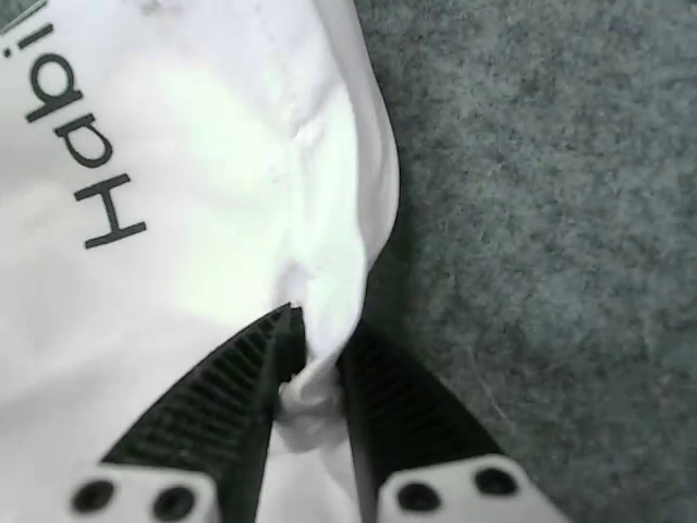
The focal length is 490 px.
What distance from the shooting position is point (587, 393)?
0.390 ft

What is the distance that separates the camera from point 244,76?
0.451ft

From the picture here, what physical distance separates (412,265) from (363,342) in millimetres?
26

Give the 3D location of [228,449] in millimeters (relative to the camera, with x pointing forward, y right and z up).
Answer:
(86, -20, -34)

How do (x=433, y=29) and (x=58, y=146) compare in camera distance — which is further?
(x=58, y=146)

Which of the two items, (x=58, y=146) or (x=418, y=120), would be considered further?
(x=58, y=146)

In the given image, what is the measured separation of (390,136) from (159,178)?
2.77 inches

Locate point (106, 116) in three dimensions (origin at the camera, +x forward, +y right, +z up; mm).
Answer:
(151, -72, 42)

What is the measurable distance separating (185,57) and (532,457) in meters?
0.142

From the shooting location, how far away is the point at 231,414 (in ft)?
0.308

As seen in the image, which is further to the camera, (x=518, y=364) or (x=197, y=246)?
(x=197, y=246)

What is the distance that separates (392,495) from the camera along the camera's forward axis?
7.4cm

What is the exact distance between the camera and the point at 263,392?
0.101 meters

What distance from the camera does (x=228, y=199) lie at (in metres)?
0.143

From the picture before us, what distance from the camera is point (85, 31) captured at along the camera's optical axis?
151 millimetres

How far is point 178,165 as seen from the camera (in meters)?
0.147

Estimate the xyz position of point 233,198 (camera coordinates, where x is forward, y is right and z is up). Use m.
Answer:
(0.142, -0.031, 0.016)

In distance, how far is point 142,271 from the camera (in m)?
0.151

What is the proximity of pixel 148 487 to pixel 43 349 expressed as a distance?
0.107m

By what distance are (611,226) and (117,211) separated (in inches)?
5.43

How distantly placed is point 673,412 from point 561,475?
29 millimetres
